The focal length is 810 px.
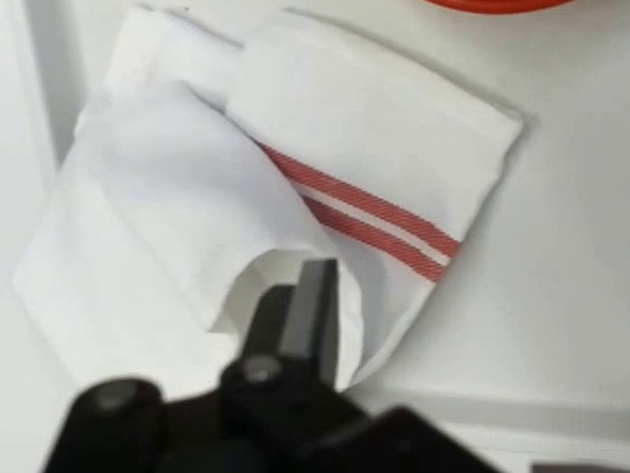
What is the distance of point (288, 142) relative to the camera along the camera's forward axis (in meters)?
0.414

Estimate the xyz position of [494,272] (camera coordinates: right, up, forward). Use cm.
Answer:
(9.3, -1.8, 41.0)

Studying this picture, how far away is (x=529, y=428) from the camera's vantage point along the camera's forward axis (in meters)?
0.416

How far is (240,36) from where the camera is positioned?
434mm

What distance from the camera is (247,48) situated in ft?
1.370

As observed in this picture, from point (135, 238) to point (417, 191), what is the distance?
0.142 m

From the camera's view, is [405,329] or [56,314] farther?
[56,314]

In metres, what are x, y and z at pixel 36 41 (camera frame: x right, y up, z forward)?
(-0.155, 0.110, 0.467)

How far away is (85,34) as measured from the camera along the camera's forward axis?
0.476 m

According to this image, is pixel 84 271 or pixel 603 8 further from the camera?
pixel 84 271

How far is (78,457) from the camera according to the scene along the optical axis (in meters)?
0.101

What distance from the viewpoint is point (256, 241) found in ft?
1.201

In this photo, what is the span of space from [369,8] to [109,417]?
0.322 m

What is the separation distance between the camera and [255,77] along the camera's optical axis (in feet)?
1.365

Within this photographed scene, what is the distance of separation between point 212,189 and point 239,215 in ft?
0.073

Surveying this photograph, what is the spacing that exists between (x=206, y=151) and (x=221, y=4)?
0.084 meters

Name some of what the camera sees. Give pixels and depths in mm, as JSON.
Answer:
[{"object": "white towel", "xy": [368, 122], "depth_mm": 401}]

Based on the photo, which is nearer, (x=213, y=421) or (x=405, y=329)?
(x=213, y=421)
